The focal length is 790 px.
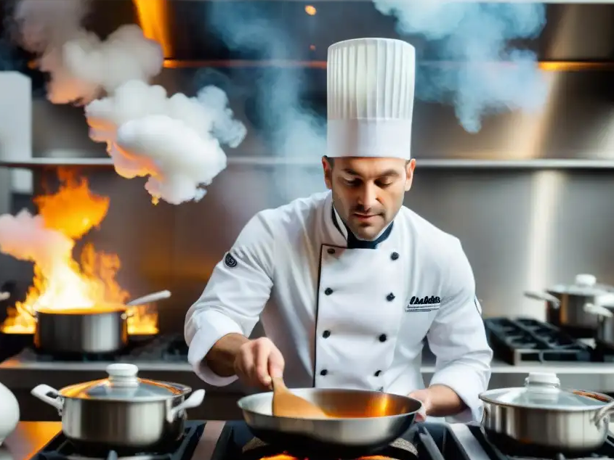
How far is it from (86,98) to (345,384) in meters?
1.82

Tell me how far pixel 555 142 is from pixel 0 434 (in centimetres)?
264

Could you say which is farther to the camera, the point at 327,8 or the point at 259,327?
the point at 259,327

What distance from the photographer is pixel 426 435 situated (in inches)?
61.1

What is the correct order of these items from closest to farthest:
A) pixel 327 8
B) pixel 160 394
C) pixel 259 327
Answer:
1. pixel 160 394
2. pixel 327 8
3. pixel 259 327

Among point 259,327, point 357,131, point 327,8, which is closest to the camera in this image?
point 357,131

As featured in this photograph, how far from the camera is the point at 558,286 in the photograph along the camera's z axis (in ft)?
10.7

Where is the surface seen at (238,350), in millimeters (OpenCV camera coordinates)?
(-138, 245, 1621)

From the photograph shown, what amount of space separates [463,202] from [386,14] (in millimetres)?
1085

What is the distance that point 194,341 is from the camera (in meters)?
1.87

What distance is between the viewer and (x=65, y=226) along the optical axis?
339 cm

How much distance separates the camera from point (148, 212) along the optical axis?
340 centimetres

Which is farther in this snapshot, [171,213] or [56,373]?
[171,213]

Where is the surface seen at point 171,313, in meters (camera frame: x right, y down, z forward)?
(-0.58, 0.36, 3.41)

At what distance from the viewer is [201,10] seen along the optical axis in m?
2.65

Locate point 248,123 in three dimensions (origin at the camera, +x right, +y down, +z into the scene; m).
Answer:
(-0.25, -0.45, 3.35)

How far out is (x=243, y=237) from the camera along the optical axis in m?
2.15

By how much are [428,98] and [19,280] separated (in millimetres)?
1906

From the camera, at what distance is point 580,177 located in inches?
134

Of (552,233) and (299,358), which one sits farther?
(552,233)

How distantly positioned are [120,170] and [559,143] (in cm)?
187

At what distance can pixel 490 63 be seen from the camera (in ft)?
10.9

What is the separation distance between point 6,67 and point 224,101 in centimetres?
93
